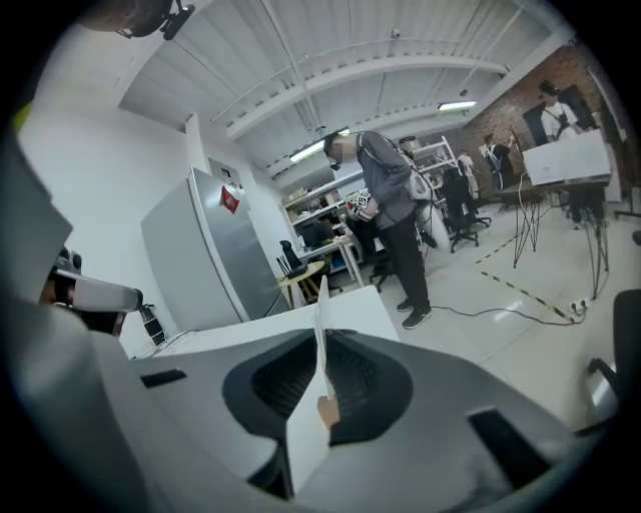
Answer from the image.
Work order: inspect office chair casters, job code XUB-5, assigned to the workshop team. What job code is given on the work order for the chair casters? The job code is XUB-5.
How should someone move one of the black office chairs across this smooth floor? Roll it slowly on its casters and keep it clear of the cable lying on the floor.
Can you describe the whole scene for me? This is a wide fisheye view of a bright workshop or office with a white corrugated ceiling, a brick wall at the back and a pale, shiny floor. A person in a dark jacket and dark trousers stands near the middle, with shelves, desks and office chairs behind, and more people farther back on the right. A tall grey cabinet or fridge stands on the left, and grey and black equipment fills the foreground.
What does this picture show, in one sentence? It shows a fisheye view of an indoor workspace where a person in dark clothes stands looking down, with furniture and other people in the background.
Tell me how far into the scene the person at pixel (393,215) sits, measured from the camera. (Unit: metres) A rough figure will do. Around 0.9 m
